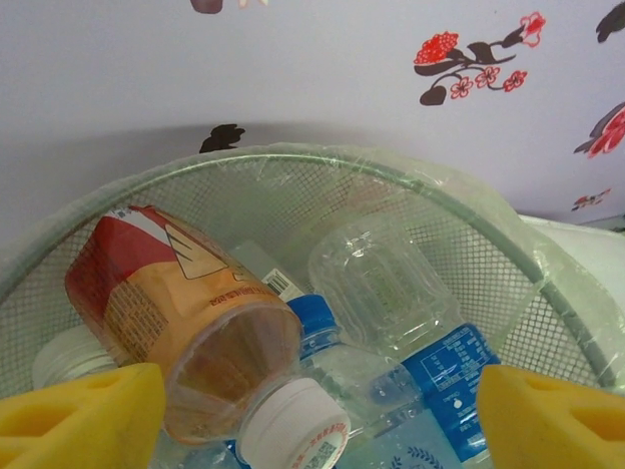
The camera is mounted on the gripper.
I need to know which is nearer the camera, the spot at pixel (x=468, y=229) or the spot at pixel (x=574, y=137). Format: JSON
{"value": "spot at pixel (x=468, y=229)"}
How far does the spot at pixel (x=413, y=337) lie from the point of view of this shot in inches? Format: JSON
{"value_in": 7.1}
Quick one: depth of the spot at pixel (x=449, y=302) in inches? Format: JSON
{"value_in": 7.7}
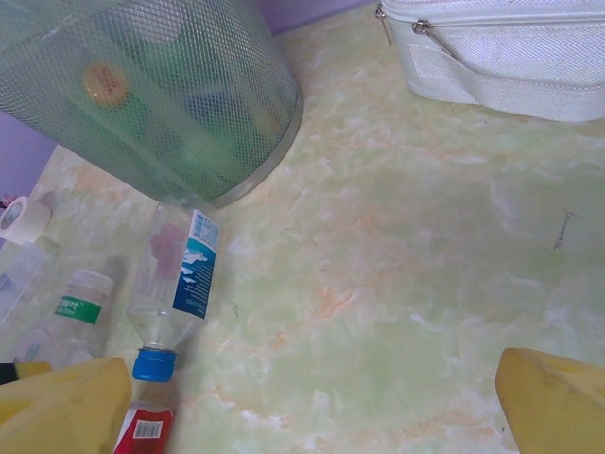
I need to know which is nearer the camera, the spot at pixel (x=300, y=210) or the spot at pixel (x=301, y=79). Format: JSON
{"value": "spot at pixel (x=300, y=210)"}
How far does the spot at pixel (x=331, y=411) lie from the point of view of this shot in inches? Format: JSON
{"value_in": 9.8}
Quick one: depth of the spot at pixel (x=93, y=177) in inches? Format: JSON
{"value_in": 21.5}
